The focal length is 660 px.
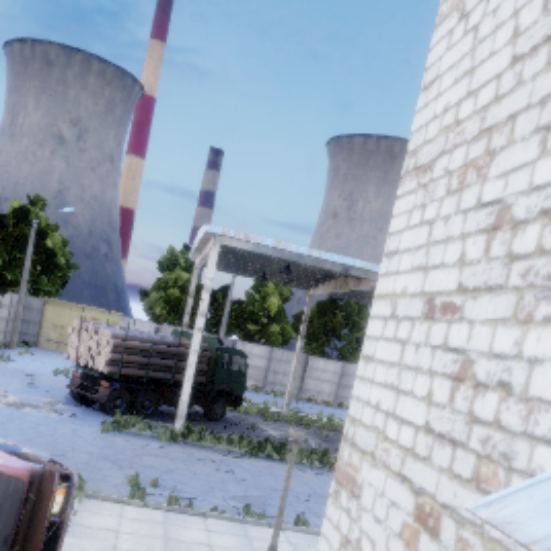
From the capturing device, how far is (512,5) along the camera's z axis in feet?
21.4

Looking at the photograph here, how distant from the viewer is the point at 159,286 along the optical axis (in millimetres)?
65698

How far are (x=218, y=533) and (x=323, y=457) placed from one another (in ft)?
37.7

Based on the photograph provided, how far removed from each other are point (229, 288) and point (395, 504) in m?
50.7

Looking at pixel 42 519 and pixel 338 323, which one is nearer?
pixel 42 519

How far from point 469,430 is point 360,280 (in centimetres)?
2507

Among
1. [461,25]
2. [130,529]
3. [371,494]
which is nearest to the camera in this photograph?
[371,494]

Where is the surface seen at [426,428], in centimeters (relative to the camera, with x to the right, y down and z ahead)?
(137, 143, 587)

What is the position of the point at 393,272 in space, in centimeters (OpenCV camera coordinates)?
(137, 3, 784)

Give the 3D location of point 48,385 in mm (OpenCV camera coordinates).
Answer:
(-11221, 5587, 31704)

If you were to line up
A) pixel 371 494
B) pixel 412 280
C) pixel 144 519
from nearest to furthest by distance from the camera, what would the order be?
pixel 371 494 < pixel 412 280 < pixel 144 519

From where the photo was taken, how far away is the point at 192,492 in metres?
17.5

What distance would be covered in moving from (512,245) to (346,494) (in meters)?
3.70

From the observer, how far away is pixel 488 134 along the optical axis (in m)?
6.28

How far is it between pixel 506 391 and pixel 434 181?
310 centimetres

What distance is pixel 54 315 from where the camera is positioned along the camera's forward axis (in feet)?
164

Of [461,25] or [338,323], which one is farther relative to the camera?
[338,323]

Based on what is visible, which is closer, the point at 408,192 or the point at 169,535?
the point at 408,192

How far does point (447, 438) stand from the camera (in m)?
5.43

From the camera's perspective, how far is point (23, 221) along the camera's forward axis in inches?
1931

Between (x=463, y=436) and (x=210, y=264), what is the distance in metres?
21.1

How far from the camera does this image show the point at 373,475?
681 centimetres

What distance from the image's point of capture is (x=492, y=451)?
185 inches
